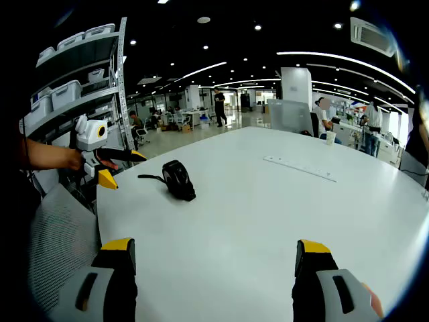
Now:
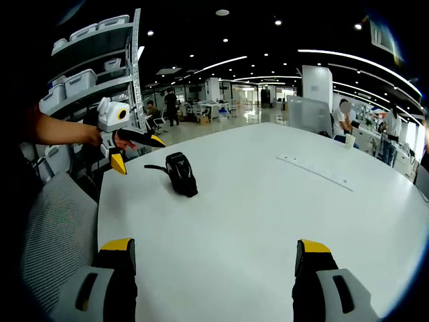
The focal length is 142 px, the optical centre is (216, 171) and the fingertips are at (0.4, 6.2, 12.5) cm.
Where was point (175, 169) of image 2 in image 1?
[173, 176]
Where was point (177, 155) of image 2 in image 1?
[173, 163]
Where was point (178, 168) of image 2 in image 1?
[177, 175]
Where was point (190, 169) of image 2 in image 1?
[187, 175]
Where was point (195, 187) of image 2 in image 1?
[193, 191]
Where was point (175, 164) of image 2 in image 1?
[173, 171]
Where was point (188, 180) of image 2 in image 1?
[185, 186]
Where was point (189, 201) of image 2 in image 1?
[187, 206]
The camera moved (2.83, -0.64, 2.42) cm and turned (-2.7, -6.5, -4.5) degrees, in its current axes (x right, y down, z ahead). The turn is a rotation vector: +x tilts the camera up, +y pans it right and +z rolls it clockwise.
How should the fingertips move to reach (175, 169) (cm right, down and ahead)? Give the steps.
Same point in image 1: (173, 176)
Lens distortion: small
Corrected for the turn = (173, 176) rotated by (2.7, 6.5, 4.5) degrees = (190, 167)
Shift in x = 190 - 175 = 15 px
Pixels from centre = 190 - 216 = -26 px
Depth = (focal length · move right - pixels from centre · move ahead) / shift = (142 · 2.83 - (-26) · 2.42) / 15 = (401.86 - (-62.92)) / 15 = 464.78 / 15 = 31.0 cm
Right of the camera ≈ -9.2 cm
Down from the camera ≈ -0.5 cm
From the fingertips = (right, down, depth) - fingertips = (-9.2, -0.5, 31.0) - (0.4, 6.2, 12.5) = (-9.6, -6.7, 18.5) cm
Between the fingers? no
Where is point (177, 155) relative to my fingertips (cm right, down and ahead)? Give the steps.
Same point in image 1: (173, 163)
Lens distortion: small
Corrected for the turn = (173, 163) rotated by (2.7, 6.5, 4.5) degrees = (191, 154)
Shift in x = 191 - 177 = 14 px
Pixels from centre = 191 - 216 = -25 px
Depth = (focal length · move right - pixels from centre · move ahead) / shift = (142 · 2.83 - (-25) · 2.42) / 14 = (401.86 - (-60.5)) / 14 = 462.36 / 14 = 33.0 cm
Right of the camera ≈ -9.3 cm
Down from the camera ≈ -4.0 cm
From the fingertips = (right, down, depth) - fingertips = (-9.3, -4.0, 33.0) - (0.4, 6.2, 12.5) = (-9.7, -10.2, 20.5) cm
Between the fingers? no
